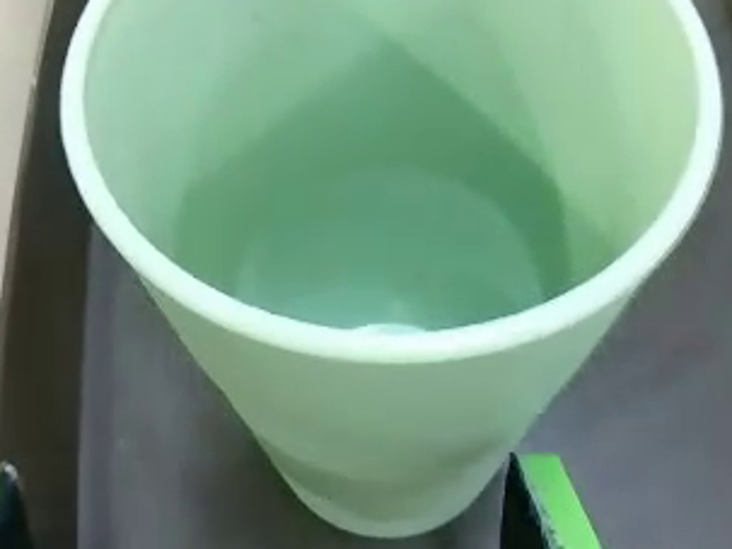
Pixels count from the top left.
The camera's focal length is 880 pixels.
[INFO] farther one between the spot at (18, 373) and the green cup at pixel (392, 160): spot at (18, 373)
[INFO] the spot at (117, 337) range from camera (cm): 27.3
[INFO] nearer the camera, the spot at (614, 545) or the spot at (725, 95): spot at (614, 545)
